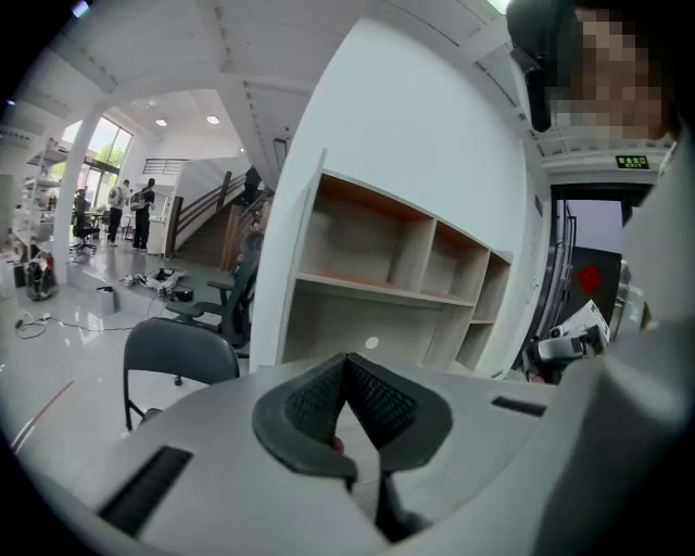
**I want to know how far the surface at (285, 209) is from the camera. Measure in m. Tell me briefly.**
Seen from the camera, the surface at (285, 209) lies at a depth of 0.405 m.

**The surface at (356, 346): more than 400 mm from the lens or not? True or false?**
True

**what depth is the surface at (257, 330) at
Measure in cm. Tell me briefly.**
The distance from the camera to the surface at (257, 330) is 44.0 cm.

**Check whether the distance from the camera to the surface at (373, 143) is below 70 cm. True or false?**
True

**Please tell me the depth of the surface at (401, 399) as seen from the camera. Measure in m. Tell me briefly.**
The camera is separated from the surface at (401, 399) by 0.061 m.

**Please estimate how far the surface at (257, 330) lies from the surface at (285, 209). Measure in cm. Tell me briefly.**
The distance of the surface at (257, 330) from the surface at (285, 209) is about 35.8 cm.

